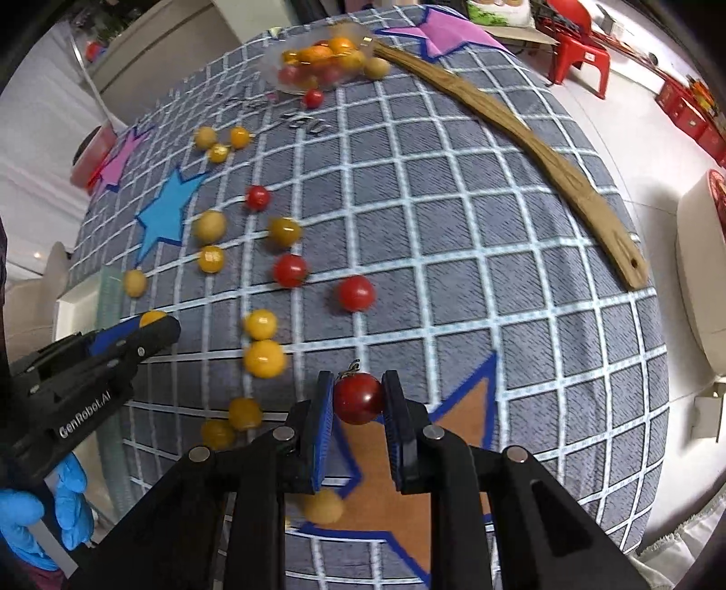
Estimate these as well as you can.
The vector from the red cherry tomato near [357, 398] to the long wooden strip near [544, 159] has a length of 0.205 metres.
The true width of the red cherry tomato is 0.022 metres.
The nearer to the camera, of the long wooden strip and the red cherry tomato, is the red cherry tomato.
